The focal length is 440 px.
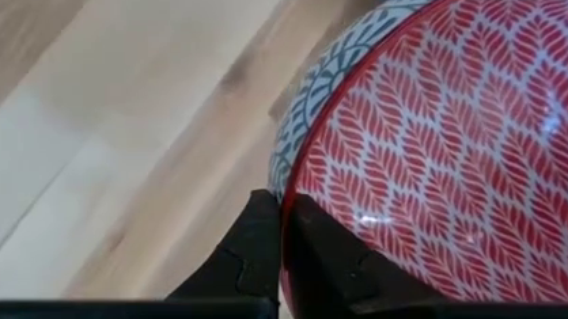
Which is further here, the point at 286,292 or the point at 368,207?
the point at 368,207

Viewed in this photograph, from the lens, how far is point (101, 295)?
256 millimetres

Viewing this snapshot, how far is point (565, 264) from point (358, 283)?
0.350 ft

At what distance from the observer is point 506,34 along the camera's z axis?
12.5cm

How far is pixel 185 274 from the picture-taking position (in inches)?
11.54

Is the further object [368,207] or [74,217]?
[74,217]

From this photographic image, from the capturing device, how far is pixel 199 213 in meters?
0.284

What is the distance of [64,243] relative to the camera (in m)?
0.231

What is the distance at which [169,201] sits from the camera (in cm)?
26.6

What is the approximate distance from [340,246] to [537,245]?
0.095 meters

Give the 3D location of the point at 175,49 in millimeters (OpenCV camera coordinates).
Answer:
(-60, -61, 237)

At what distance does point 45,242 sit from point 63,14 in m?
0.118

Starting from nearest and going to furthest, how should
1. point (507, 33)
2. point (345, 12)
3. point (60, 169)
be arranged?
point (507, 33)
point (60, 169)
point (345, 12)

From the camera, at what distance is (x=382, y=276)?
0.221 feet

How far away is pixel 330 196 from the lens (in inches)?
5.00

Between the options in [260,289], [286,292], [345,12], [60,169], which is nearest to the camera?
[260,289]

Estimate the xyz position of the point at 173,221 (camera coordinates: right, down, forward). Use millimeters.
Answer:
(-69, 39, 273)

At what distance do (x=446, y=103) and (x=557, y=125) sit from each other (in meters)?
0.035

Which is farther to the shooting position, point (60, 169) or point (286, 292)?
point (60, 169)

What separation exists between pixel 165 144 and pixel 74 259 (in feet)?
0.267

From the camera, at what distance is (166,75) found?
0.239m

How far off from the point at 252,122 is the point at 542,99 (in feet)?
0.592

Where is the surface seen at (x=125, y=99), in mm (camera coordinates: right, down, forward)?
(-85, -32, 228)
